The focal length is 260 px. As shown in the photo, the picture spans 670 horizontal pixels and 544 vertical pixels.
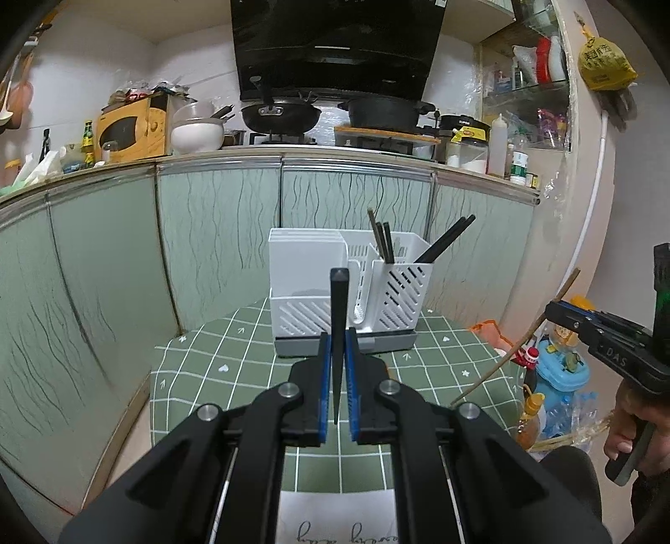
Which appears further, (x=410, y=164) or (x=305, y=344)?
(x=410, y=164)

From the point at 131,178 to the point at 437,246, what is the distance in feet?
2.70

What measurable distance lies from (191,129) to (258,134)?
0.36 meters

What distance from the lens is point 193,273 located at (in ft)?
2.70

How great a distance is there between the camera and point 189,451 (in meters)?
0.05

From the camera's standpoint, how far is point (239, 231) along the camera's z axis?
2.496ft

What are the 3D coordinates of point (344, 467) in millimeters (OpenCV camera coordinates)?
(11, 215, 234)

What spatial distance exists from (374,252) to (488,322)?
698 mm

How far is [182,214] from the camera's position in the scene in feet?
2.39

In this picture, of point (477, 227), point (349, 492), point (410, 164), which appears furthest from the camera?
point (477, 227)

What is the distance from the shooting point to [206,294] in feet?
2.82

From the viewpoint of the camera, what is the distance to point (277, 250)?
1.116 ft

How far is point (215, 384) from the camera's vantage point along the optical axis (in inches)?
12.55

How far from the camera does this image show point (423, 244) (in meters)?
0.40

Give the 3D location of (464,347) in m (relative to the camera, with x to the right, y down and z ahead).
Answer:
(0.248, 0.133, 0.438)

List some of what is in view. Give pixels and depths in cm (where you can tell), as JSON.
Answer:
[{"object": "white paper", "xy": [346, 523]}, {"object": "green checked table", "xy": [234, 356], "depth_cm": 37.6}, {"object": "white utensil holder", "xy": [400, 296], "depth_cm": 38.4}]

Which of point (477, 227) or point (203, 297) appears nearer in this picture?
point (477, 227)

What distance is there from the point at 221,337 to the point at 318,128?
3.679ft
